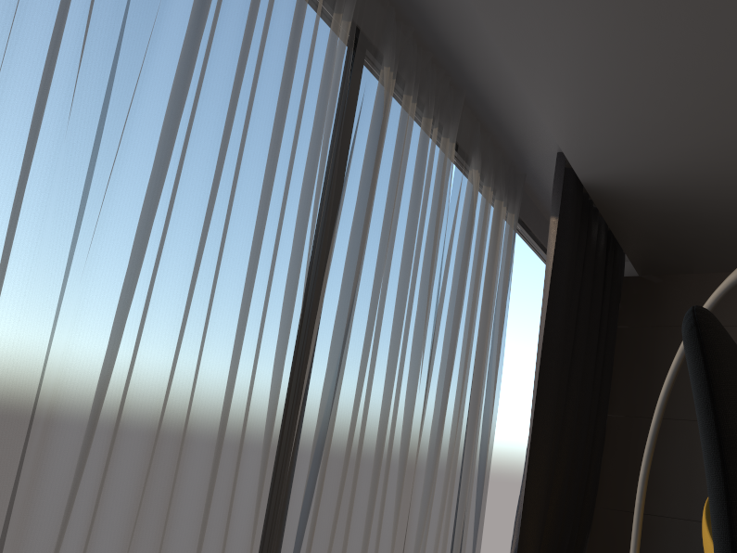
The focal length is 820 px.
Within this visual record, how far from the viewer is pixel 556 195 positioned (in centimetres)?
457

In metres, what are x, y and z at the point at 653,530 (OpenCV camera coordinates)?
(2.02, 1.81, 5.57)

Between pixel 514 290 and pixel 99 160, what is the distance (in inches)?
142

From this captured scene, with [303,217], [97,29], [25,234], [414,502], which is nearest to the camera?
[25,234]

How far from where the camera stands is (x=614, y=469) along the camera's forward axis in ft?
19.3

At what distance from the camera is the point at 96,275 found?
7.20 ft

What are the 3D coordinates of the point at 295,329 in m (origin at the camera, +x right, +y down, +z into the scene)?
(-0.25, 0.19, 2.93)

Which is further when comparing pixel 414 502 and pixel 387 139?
pixel 414 502

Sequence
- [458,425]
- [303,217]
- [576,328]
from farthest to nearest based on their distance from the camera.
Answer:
1. [576,328]
2. [458,425]
3. [303,217]

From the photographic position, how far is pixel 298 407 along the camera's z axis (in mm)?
2967

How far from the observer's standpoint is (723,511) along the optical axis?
2.12 feet

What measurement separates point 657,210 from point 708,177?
607mm

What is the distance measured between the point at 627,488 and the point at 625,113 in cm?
323

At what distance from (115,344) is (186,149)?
61cm

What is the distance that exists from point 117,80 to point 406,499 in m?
2.36

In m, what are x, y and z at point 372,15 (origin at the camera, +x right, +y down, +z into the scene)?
(0.02, -1.06, 3.38)

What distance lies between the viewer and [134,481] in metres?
2.26

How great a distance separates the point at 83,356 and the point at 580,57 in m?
2.21

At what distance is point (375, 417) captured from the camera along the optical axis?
350 cm

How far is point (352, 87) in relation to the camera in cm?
326

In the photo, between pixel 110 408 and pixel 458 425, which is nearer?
pixel 110 408

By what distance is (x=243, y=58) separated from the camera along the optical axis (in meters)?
2.58

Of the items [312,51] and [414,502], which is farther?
[414,502]
